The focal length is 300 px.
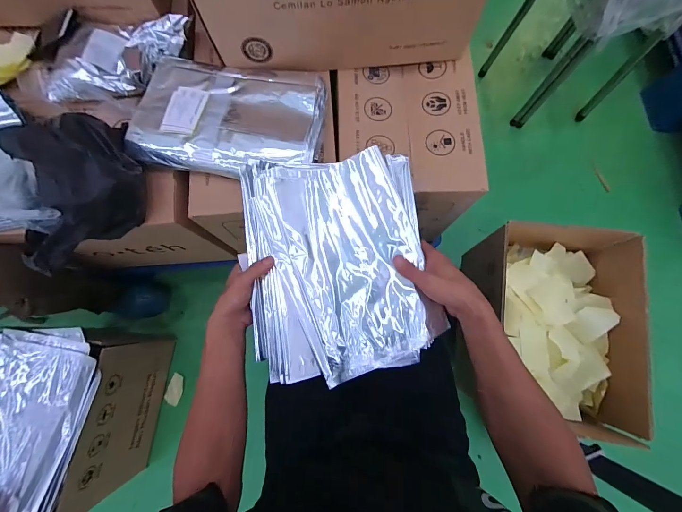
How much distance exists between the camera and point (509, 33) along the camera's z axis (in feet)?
3.198

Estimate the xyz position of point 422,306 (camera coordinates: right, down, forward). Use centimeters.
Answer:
(11.8, 7.3, 44.1)

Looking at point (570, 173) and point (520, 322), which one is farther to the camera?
point (570, 173)

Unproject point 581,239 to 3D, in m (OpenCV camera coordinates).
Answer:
(0.504, -0.035, 0.639)

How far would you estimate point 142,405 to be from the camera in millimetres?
823

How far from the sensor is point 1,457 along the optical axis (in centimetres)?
64.2

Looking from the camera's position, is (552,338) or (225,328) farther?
(552,338)

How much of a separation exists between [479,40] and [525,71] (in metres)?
0.309

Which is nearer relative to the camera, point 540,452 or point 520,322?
point 540,452

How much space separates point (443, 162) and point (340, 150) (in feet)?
0.616

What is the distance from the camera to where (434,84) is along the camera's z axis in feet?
1.943

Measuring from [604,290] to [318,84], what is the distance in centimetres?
72.6

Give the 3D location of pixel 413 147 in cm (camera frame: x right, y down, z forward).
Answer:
(13.2, -20.0, 56.0)

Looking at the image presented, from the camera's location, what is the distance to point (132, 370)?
770 mm

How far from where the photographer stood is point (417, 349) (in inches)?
17.26

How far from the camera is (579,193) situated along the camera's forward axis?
3.507ft

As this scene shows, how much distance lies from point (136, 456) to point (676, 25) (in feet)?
5.802

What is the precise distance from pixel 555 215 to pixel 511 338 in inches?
27.54

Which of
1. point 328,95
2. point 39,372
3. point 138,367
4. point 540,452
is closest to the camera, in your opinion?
point 540,452

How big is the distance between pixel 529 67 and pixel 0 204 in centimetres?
156.0

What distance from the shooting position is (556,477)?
0.316 meters

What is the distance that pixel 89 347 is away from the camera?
668 millimetres

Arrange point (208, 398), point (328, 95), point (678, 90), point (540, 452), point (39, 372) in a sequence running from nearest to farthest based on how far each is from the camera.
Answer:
point (540, 452) → point (208, 398) → point (328, 95) → point (39, 372) → point (678, 90)
